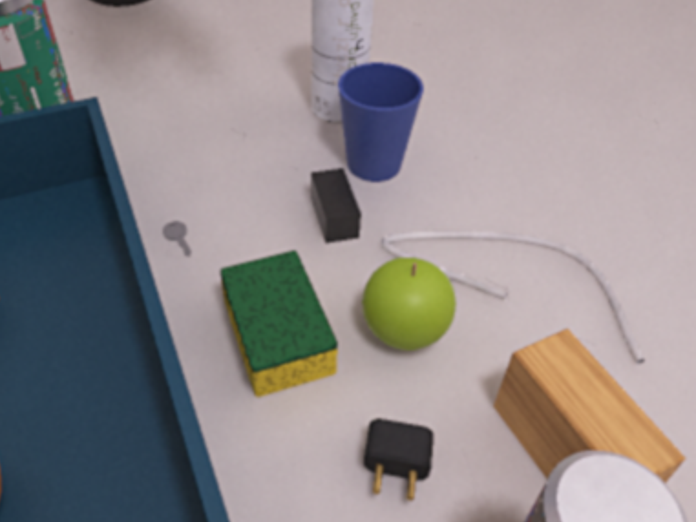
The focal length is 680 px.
1. What is the true 3D distance from the spot at (x=269, y=376) to the spot at (x=400, y=272)?
It comes to 11 centimetres.
2. Where along the depth axis is the plug seen at (x=399, y=451), counting from the camera?
Its depth is about 40 centimetres.
3. camera to the sponge seen at (x=278, y=323) distance pls
Estimated at 44 centimetres.
4. Is the spot at (x=253, y=342) less than 100 centimetres away from where the picture was taken? True or false?
true
5. Tell me how far into the scene the block seen at (x=576, y=409) sits, measured from the camera.
Around 37 centimetres.
6. What's the depth to the spot at (x=400, y=272)?
44 centimetres.
